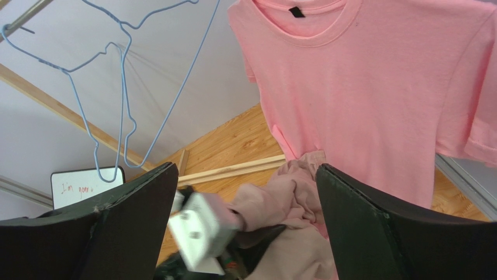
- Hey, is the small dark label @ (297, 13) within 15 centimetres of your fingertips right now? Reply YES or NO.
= NO
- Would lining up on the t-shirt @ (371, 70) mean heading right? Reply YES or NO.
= YES
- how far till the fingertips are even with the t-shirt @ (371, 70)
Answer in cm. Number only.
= 19.1
